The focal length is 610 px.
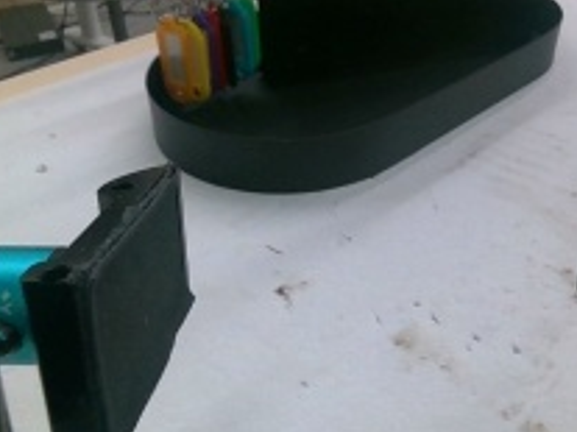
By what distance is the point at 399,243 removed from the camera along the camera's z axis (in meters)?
0.256

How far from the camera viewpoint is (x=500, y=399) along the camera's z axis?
193 mm

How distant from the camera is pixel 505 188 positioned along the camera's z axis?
0.927ft

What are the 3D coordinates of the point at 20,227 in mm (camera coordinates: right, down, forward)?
(-119, 5, 280)

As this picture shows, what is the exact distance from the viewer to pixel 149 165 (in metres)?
0.315

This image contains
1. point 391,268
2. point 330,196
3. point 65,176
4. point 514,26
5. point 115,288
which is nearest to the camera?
point 115,288

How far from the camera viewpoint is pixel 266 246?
0.260m

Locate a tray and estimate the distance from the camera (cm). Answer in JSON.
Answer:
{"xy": [216, 137], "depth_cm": 27.8}

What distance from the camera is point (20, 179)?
1.019 ft

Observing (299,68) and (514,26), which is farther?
(514,26)

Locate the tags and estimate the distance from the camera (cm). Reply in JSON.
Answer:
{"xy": [207, 43], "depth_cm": 32.0}

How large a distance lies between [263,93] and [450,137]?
0.118 meters

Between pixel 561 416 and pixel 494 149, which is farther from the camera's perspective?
pixel 494 149

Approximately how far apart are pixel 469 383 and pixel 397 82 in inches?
8.91

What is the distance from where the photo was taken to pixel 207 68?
0.325 metres

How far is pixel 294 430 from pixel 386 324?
0.053 m

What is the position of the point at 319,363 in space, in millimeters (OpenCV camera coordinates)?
(11, 51, 209)

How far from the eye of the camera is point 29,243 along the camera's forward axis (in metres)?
0.270

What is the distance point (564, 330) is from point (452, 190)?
91mm
